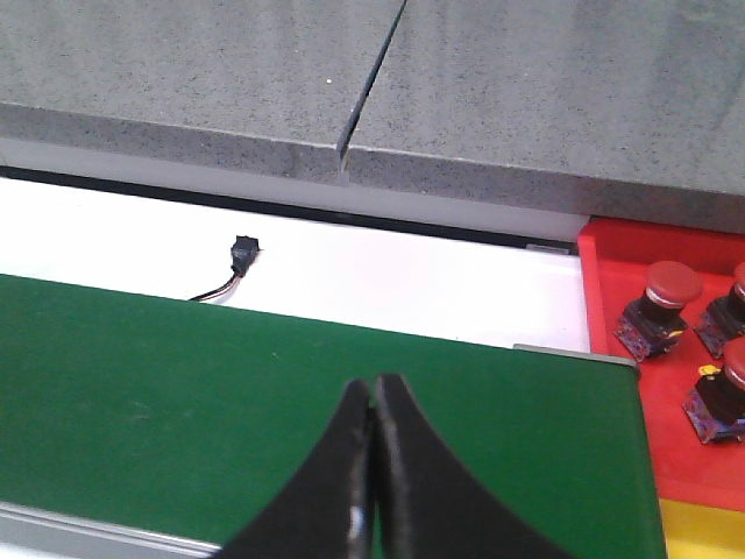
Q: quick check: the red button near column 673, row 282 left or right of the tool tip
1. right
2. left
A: 1. right
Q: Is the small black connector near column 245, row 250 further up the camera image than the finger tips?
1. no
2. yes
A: 2. yes
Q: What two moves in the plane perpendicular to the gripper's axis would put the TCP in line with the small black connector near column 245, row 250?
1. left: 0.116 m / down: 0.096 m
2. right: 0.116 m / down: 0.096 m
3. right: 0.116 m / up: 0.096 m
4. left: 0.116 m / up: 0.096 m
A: 1. left: 0.116 m / down: 0.096 m
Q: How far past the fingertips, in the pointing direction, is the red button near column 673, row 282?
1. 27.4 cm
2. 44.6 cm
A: 1. 27.4 cm
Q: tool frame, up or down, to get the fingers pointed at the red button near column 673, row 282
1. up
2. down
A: 2. down
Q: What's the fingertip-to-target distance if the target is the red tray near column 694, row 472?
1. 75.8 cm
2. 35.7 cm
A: 2. 35.7 cm
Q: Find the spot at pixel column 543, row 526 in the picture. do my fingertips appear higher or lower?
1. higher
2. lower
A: 1. higher
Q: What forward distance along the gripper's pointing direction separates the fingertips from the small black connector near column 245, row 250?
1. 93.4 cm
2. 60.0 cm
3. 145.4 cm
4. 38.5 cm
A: 4. 38.5 cm
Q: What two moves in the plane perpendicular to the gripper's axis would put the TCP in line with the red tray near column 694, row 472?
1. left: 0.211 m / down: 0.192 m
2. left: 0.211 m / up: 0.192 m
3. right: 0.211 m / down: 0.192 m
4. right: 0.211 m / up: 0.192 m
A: 3. right: 0.211 m / down: 0.192 m
